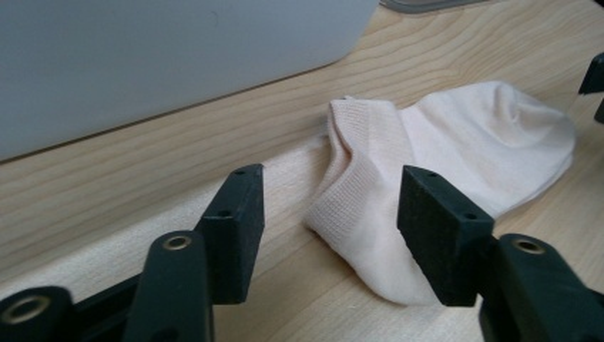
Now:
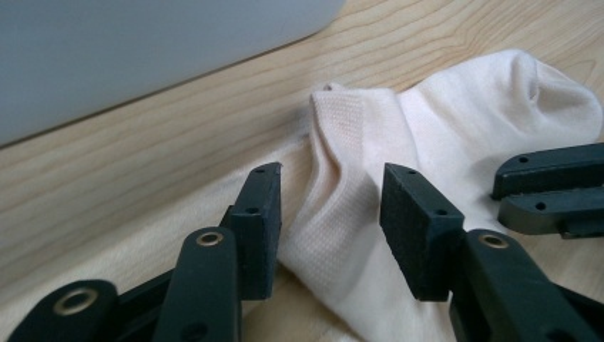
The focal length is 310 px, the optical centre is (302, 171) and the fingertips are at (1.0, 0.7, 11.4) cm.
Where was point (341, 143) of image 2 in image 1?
[352, 137]
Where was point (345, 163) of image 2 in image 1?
[355, 149]
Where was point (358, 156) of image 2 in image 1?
[365, 149]
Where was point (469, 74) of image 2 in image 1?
[459, 96]
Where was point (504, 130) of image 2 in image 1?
[491, 140]
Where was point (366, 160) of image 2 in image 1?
[372, 153]
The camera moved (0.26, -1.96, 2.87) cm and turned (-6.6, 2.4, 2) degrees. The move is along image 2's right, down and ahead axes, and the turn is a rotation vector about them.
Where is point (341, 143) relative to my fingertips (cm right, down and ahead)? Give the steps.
Match in image 1: (352, 137)
Lens distortion: small
With the camera's turn undone = (352, 137) rotated by (6.6, -2.4, -2) degrees = (338, 99)
Shift in y = 99 - 143 = -44 px
Pixels from centre = 99 - 171 = -72 px
Depth = (focal length * move down - pixels from centre * move ahead) / shift = (310 * (-1.96) - (-72) * 2.87) / (-44) = (-607.6 - (-206.64)) / (-44) = -400.96 / (-44) = 9.1 cm
Right of the camera = (x - centre x) * depth / focal length = (341 - 302) * 9.1 / 310 = 1.1 cm
Down from the camera = (y - centre y) * depth / focal length = (143 - 171) * 9.1 / 310 = -0.8 cm
Offset = (right, down, depth) - fingertips = (1.1, -0.8, 9.1) - (1.0, 0.7, 11.4) = (0.1, -1.5, -2.3) cm
Would the fingertips close on that exact spot? no
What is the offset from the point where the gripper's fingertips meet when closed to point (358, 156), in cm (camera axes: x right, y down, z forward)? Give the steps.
Match in image 1: (365, 149)
Lens distortion: small
With the camera's turn undone = (365, 149) rotated by (6.6, -2.4, -2) degrees = (351, 111)
Shift in y = 111 - 156 = -45 px
Pixels from centre = 111 - 171 = -60 px
Depth = (focal length * move down - pixels from centre * move ahead) / shift = (310 * (-1.96) - (-60) * 2.87) / (-45) = (-607.6 - (-172.2)) / (-45) = -435.4 / (-45) = 9.7 cm
Right of the camera = (x - centre x) * depth / focal length = (358 - 302) * 9.7 / 310 = 1.8 cm
Down from the camera = (y - centre y) * depth / focal length = (156 - 171) * 9.7 / 310 = -0.5 cm
Offset = (right, down, depth) - fingertips = (1.8, -0.5, 9.7) - (1.0, 0.7, 11.4) = (0.8, -1.2, -1.7) cm
Would the fingertips close on that exact spot? maybe
